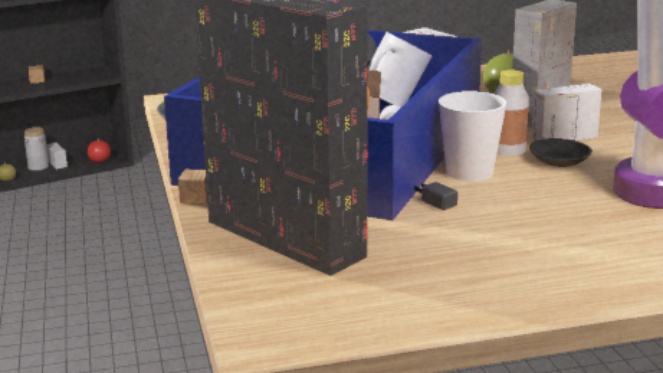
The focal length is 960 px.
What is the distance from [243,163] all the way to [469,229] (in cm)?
26.8

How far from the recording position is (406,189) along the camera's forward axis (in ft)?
3.789

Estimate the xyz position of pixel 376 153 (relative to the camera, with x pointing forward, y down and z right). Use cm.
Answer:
(109.6, -3.8, 5.1)

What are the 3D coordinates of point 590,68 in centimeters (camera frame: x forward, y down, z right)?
(168.7, -20.6, 45.0)

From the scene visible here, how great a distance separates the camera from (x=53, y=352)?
231.7 centimetres

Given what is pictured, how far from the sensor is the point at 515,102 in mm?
1279

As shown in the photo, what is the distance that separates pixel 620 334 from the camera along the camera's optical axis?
3.045 ft

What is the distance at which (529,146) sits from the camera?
4.227 feet

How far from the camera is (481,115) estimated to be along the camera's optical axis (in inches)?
46.46

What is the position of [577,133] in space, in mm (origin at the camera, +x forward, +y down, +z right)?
(1353, -75, 342)

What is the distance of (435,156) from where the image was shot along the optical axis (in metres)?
1.257

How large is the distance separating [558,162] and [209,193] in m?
0.457

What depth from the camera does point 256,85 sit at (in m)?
0.989

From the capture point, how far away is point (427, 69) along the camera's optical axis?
4.768ft
